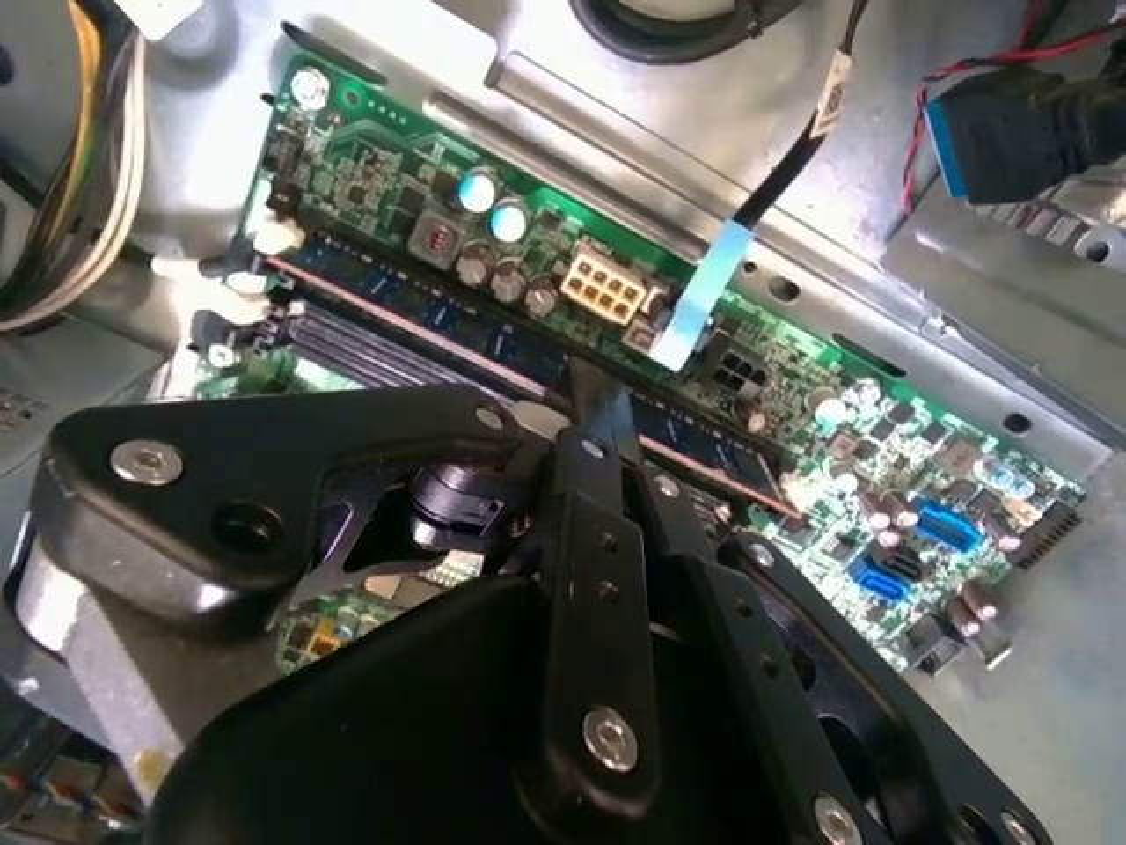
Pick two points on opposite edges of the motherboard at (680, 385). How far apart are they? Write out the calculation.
Physical size ≈ 23.9 cm
Edge pixels: (246, 216), (1061, 534)
Size in the image = √((1061 - 246)² + (534 - 216)²) = 875 px
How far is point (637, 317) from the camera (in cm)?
17.1
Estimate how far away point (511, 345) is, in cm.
16.3
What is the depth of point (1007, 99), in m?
0.121
